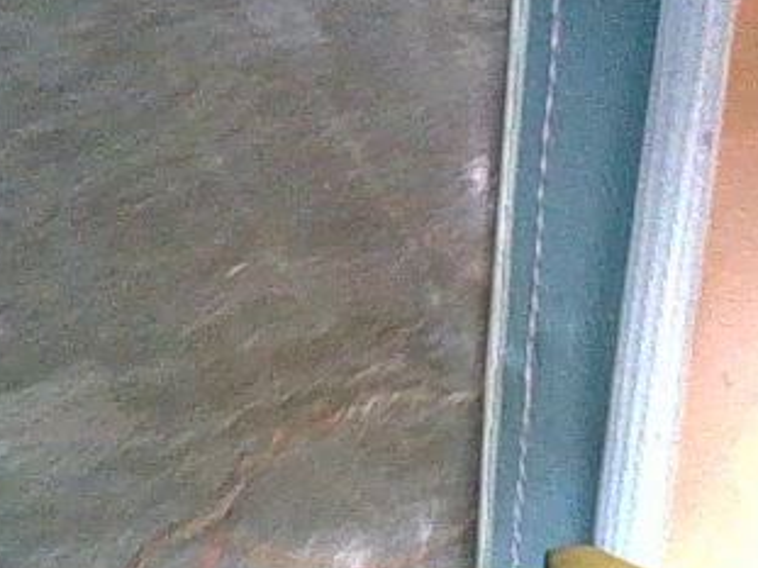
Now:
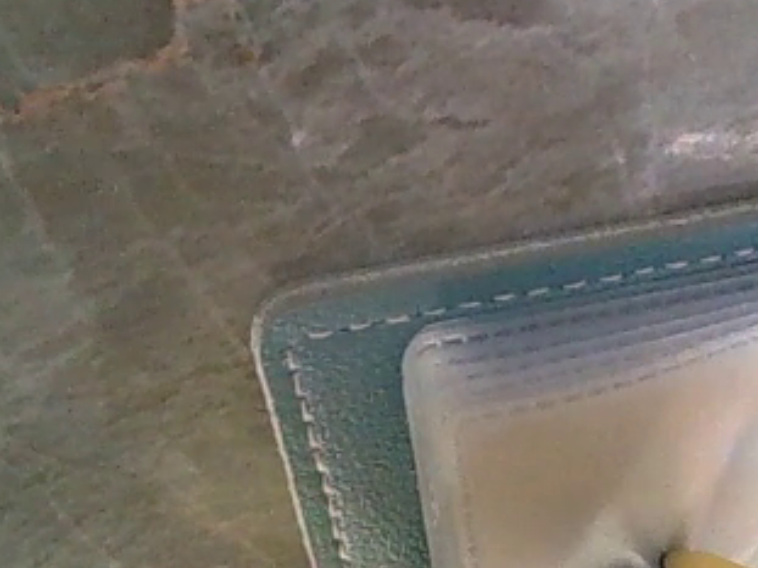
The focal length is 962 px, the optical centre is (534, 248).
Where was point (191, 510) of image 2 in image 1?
[307, 97]
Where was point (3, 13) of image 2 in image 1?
out of view
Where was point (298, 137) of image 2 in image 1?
out of view
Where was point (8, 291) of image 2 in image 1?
out of view
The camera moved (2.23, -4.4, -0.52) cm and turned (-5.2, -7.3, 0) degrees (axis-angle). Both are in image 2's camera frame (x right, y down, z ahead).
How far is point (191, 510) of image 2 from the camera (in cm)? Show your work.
Match in image 1: (307, 97)
Lens distortion: small
With the camera's turn undone = (307, 97) rotated by (5.2, 7.3, 0) degrees = (430, 10)
Shift in y = 10 − 510 = -500 px
Pixels from centre = 10 − 248 = -238 px
Depth = (focal length × move down − pixels from centre × move ahead) / shift = (962 × (-4.4) − (-238) × (-0.52)) / (-500) = (-4232.8 − 123.76) / (-500) = -4356.56 / (-500) = 8.7 cm
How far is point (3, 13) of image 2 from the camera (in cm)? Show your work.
Match in image 1: out of view, so can't triangulate
Estimated depth ≈ 6.0 cm
